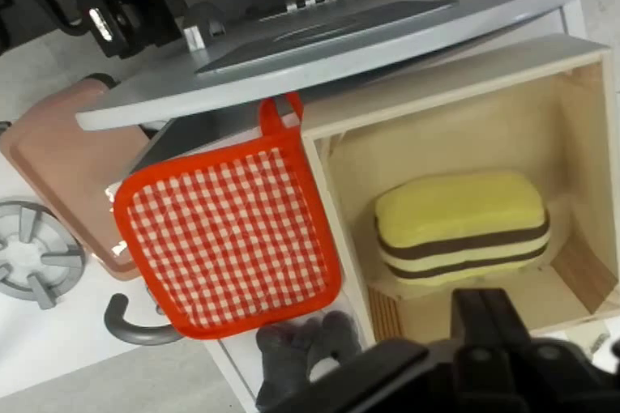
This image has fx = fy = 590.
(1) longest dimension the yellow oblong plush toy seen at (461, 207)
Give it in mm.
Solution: 84 mm
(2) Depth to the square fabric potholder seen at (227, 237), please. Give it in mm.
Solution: 326 mm
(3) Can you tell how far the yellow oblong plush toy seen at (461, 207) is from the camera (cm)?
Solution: 29.4 cm
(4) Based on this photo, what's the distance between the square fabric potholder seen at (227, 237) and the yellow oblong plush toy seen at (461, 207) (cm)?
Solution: 12.9 cm
